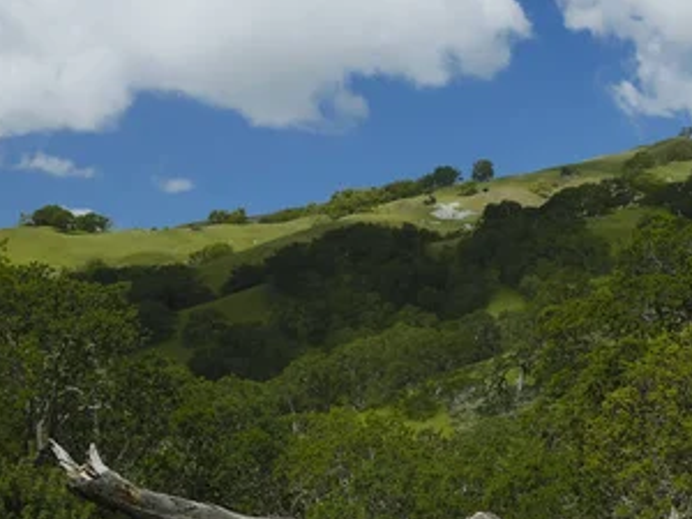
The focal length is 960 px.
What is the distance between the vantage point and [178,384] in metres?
49.1

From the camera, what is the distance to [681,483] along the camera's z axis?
35590 millimetres

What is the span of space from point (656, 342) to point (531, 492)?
12.6 m

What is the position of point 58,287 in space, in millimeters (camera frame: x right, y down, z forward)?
(-12797, 1186, 44977)

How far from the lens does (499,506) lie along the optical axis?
171ft

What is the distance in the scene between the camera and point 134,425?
45.3 metres

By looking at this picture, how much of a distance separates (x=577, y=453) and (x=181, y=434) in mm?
19163

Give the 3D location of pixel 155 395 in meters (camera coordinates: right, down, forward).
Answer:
(-8.80, 6.32, 46.70)

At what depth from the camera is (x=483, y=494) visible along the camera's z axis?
5345 centimetres

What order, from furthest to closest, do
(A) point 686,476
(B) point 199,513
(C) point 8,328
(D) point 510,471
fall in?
(D) point 510,471
(C) point 8,328
(A) point 686,476
(B) point 199,513

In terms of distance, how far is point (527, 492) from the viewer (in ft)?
166

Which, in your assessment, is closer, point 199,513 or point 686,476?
point 199,513

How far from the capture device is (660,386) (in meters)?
38.3

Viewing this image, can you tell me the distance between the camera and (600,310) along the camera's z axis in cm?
5225

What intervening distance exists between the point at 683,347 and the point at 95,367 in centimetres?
2530

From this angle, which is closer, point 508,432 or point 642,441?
point 642,441

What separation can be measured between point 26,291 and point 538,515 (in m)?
26.7

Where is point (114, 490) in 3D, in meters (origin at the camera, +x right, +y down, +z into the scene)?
(-3.61, 3.62, 15.90)

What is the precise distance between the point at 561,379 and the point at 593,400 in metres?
5.61

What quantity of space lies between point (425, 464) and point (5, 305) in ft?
97.2

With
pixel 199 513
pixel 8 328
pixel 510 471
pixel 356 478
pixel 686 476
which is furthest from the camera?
pixel 356 478

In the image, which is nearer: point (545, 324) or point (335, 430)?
point (545, 324)

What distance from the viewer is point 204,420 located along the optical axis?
49.8 m
